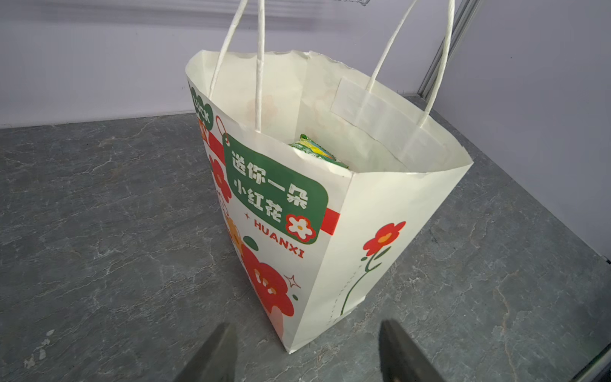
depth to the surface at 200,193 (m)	0.465
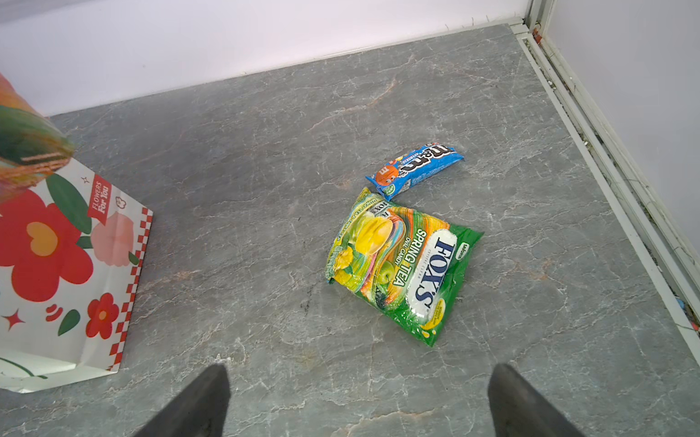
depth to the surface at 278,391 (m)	0.316
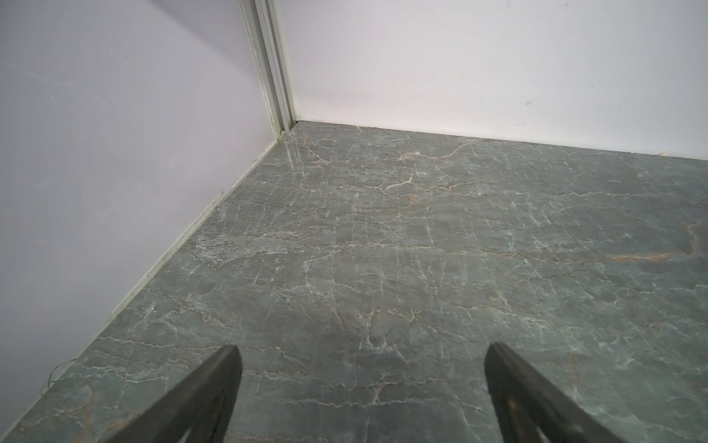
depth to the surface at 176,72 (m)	0.280
